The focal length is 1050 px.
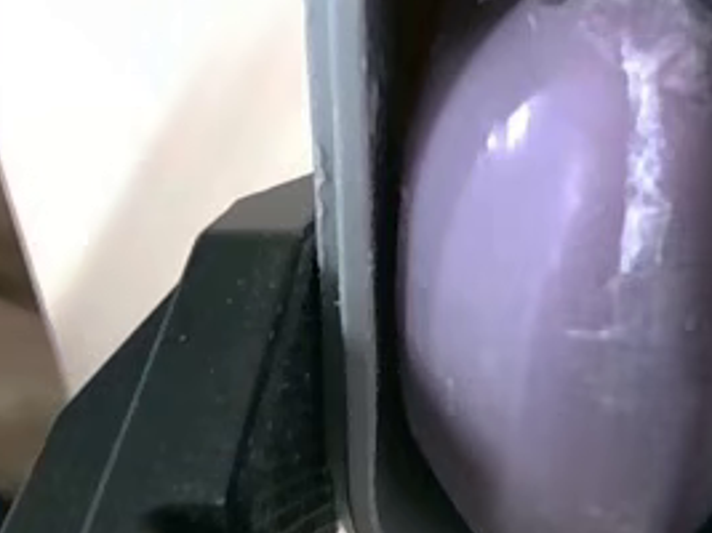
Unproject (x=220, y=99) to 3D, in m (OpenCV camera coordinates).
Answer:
(-0.032, -0.040, 0.247)

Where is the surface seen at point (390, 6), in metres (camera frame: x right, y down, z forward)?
(0.002, -0.017, 0.068)

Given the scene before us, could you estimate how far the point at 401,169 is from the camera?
70 millimetres

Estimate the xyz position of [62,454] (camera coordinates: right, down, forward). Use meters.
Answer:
(-0.017, 0.011, 0.066)

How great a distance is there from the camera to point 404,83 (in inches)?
2.80

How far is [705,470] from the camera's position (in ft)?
0.21

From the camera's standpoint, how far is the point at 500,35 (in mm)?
62

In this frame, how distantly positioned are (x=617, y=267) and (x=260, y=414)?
0.073 ft

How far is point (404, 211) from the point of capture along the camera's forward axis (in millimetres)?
68

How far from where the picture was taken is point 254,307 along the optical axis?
69mm

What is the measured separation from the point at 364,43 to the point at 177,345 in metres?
0.02

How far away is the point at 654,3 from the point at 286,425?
3.4cm

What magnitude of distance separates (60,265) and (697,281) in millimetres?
262

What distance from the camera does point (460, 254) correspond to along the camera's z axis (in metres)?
0.06

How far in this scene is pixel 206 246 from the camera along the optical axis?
0.246ft

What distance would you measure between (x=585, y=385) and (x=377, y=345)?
0.055 feet

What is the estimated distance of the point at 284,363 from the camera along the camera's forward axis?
0.214ft
